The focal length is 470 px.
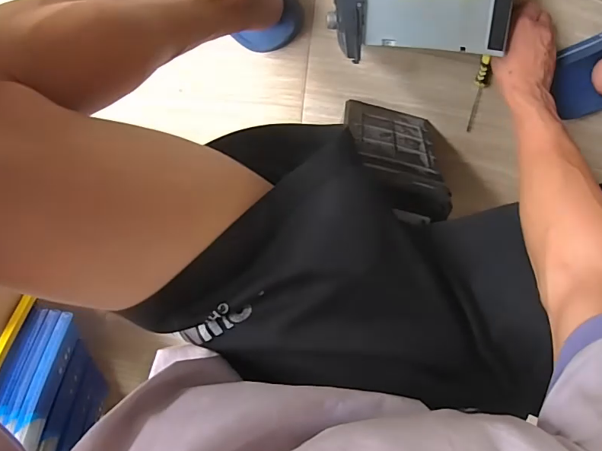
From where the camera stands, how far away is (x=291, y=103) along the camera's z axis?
2.048 feet

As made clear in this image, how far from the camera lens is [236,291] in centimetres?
33.1

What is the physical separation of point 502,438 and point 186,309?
232 millimetres

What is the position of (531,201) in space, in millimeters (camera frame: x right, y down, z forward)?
(202, -25, 377)

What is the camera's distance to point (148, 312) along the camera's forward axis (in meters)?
0.33

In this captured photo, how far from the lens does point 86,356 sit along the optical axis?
2.712 feet

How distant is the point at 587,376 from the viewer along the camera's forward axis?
237 millimetres

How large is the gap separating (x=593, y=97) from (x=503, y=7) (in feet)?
0.71

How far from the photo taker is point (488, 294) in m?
0.41

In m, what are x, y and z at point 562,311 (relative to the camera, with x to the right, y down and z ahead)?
(0.188, 0.059, 0.294)

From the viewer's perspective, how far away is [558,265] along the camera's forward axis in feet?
1.04

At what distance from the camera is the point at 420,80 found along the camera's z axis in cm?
58.6

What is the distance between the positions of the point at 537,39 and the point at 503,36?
4.7cm

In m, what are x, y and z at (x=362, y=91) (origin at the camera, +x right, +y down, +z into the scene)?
(0.080, -0.181, 0.606)

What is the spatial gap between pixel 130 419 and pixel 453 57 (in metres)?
0.54

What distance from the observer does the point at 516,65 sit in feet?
1.48
